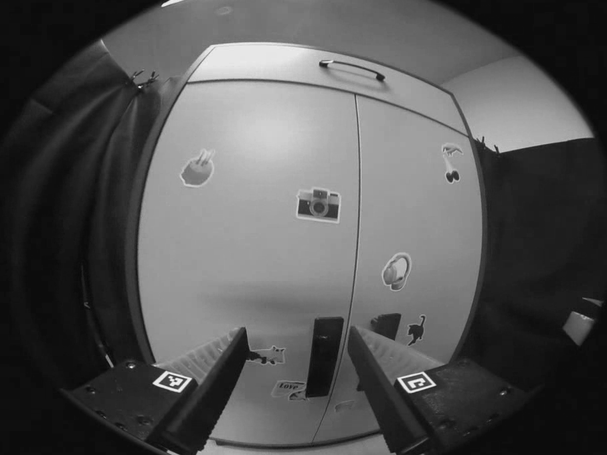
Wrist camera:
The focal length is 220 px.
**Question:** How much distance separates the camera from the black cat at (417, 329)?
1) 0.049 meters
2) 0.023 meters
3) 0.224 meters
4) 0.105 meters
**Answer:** 3)

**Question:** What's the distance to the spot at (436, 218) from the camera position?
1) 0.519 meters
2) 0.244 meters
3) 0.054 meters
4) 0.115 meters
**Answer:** 2)

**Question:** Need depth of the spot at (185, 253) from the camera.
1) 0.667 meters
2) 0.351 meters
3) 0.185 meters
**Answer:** 3)

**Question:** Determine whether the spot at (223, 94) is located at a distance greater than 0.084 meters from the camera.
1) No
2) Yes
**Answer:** 2)

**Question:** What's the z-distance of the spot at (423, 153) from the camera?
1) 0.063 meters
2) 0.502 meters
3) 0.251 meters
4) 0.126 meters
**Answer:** 3)

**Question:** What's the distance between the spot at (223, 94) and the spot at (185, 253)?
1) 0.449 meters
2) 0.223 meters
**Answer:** 2)

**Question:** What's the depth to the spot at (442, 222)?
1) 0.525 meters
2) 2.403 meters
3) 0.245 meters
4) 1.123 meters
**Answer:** 3)

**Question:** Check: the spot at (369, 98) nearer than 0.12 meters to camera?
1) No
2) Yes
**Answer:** 1)

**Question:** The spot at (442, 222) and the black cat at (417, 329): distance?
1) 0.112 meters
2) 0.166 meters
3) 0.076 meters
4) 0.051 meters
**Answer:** 2)

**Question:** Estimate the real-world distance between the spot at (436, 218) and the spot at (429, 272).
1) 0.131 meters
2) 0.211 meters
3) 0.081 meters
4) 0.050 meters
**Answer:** 3)

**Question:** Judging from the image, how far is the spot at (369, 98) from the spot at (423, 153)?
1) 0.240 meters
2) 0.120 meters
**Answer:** 2)

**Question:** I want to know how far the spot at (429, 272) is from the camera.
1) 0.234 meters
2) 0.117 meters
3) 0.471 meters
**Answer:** 1)

